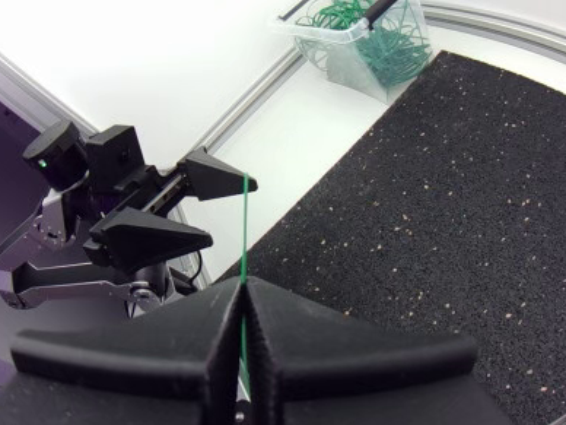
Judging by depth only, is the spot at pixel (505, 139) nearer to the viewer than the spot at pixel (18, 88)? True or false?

true

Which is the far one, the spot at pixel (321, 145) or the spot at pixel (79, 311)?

Measured from the camera, the farther of the spot at pixel (321, 145) and the spot at pixel (79, 311) is the spot at pixel (79, 311).

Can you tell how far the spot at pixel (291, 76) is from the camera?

The distance between the lens and the spot at pixel (291, 76) is 77.4 cm.

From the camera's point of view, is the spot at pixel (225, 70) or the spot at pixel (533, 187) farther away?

Measured from the camera, the farther of the spot at pixel (533, 187) and the spot at pixel (225, 70) is the spot at pixel (225, 70).

